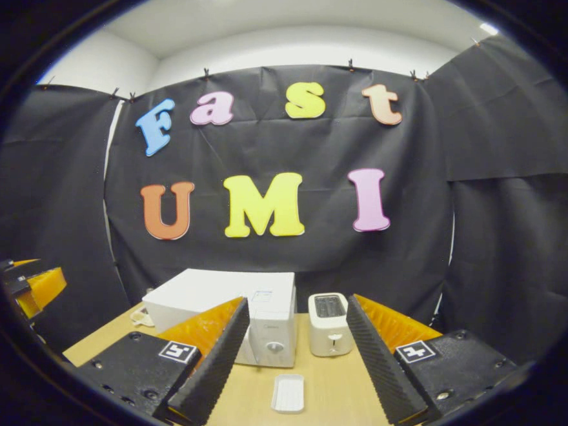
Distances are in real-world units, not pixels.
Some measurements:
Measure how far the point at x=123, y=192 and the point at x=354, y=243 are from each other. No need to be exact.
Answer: Best guess: 1229 mm.
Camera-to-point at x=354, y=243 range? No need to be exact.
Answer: That's 846 mm.
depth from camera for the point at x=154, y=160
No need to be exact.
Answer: I'd say 875 mm.
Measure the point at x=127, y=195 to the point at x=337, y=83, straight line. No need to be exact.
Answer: 1305 mm or so.
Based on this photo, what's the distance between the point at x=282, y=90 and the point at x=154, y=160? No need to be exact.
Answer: Estimated: 765 mm.
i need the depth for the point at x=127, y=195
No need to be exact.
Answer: Looks like 882 mm.
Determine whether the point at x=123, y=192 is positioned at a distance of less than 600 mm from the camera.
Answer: no
